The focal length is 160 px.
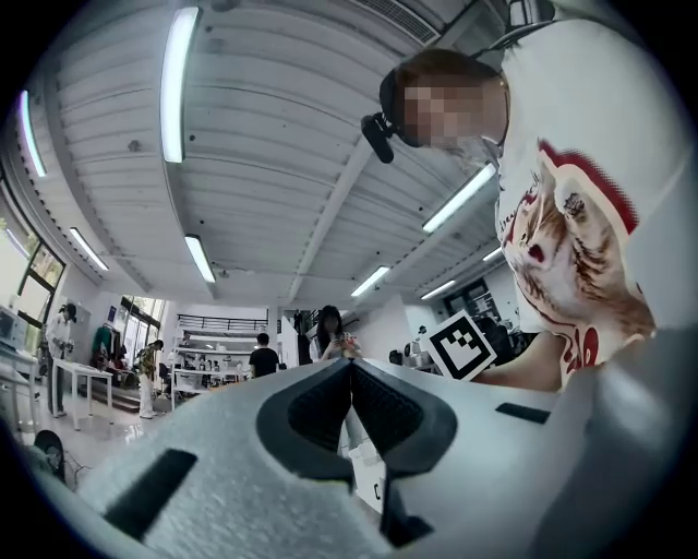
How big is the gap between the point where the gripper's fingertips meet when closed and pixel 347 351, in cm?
146.0

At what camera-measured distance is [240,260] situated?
8.868ft

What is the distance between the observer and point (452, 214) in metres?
2.575

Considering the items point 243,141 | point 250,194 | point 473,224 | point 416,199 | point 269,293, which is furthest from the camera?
point 269,293

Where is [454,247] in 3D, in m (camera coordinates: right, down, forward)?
(2.505, -0.720, 3.470)

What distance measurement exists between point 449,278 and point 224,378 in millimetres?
8330

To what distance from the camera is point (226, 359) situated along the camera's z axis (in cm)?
280.2

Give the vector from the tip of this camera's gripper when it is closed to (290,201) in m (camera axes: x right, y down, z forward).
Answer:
(-0.742, -1.028, 1.820)

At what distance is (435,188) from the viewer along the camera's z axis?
2032mm

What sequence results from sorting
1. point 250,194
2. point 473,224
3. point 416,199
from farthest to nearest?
point 473,224 → point 416,199 → point 250,194

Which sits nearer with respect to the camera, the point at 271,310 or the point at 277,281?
the point at 277,281

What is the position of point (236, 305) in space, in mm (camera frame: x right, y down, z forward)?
(-2932, 720, 3797)

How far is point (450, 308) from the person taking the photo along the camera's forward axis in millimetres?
5560

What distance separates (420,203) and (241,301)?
4573 millimetres

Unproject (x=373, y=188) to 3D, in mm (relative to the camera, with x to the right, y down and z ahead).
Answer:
(325, -1151, 1953)

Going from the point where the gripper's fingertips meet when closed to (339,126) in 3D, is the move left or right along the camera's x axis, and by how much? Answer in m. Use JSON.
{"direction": "left", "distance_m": 0.090}

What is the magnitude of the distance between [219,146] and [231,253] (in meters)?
1.808

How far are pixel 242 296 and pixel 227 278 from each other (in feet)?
3.019

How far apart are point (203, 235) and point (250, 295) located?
2239mm

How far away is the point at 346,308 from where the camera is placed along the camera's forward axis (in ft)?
17.126

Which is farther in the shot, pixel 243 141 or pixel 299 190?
pixel 299 190

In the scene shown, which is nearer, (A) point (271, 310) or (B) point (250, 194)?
(B) point (250, 194)

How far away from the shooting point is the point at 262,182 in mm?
1620

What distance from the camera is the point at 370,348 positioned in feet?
18.510

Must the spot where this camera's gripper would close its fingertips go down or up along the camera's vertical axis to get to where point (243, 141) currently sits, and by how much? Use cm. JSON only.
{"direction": "up", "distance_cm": 138.8}

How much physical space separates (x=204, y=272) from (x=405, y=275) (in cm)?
443.4

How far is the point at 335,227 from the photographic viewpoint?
2465 millimetres
